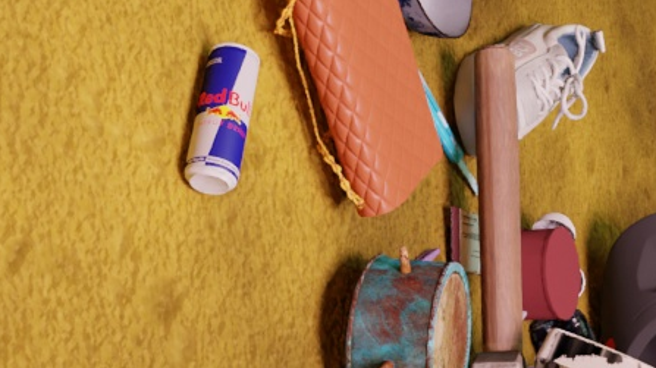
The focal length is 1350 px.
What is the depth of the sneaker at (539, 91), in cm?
123.4
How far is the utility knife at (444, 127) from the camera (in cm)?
113.3
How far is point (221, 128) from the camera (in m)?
0.816
